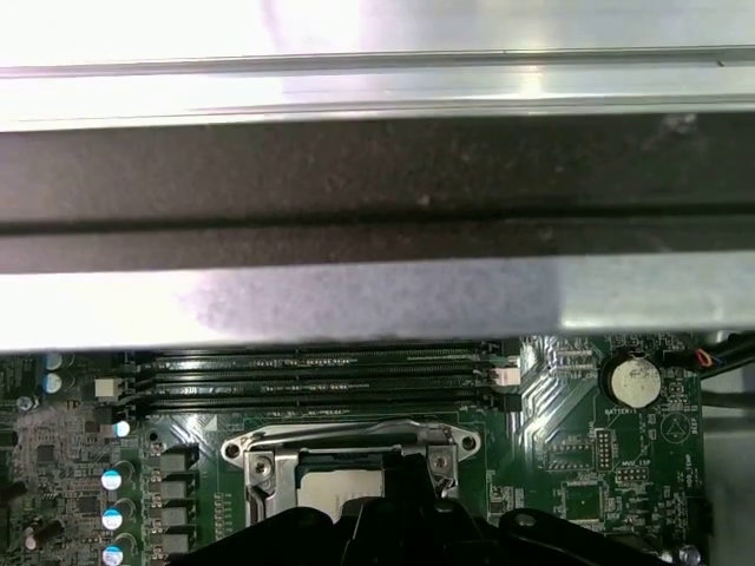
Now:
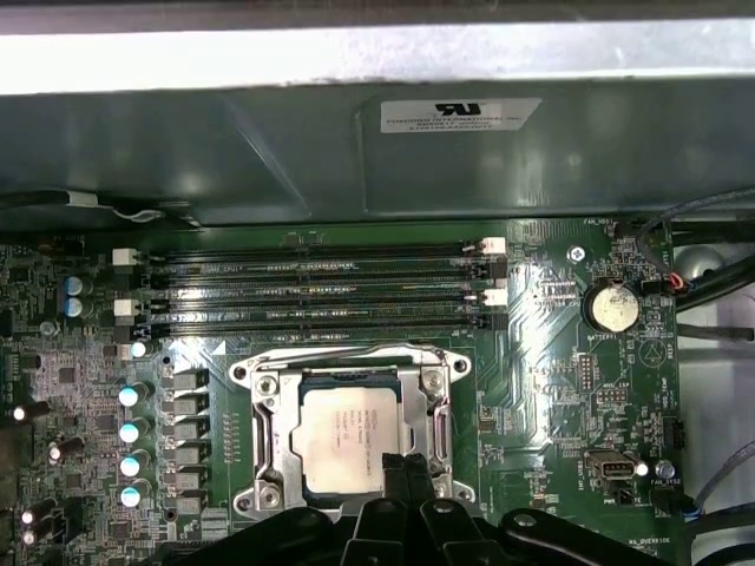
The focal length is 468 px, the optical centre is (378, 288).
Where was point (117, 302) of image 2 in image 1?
[98, 381]
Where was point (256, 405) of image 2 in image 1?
[250, 487]
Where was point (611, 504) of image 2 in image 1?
out of view
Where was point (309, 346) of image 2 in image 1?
[307, 421]
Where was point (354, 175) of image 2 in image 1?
hidden
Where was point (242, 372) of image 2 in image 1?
[235, 449]
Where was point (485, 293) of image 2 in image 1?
[496, 370]
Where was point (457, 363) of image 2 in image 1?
[465, 440]
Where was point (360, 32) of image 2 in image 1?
[364, 271]
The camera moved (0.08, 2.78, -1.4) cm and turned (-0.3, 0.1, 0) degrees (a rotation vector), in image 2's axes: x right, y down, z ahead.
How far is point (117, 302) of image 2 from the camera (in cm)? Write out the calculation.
Same point in image 1: (98, 381)
Lens distortion: small
Without the rotation = (98, 381) rotated by (0.3, -0.1, 0) degrees = (97, 379)
Shift in y = 379 - 302 = 77 px
Pixels from centre = 379 - 288 = 91 px
Depth = (focal length * move down - pixels from centre * move ahead) / shift = (468 * 2.78 - 91 * (-1.4)) / 77 = (1301.04 - (-127.4)) / 77 = 1428.44 / 77 = 18.6 cm
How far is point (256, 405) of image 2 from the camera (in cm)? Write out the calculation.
Same point in image 1: (250, 487)
Lens distortion: small
Without the rotation = (250, 487) rotated by (0.3, -0.1, 0) degrees = (249, 484)
Shift in y = 484 - 405 = 79 px
Pixels from centre = 484 - 288 = 196 px
Depth = (focal length * move down - pixels from centre * move ahead) / shift = (468 * 2.78 - 196 * (-1.4)) / 79 = (1301.04 - (-274.4)) / 79 = 1575.44 / 79 = 19.9 cm
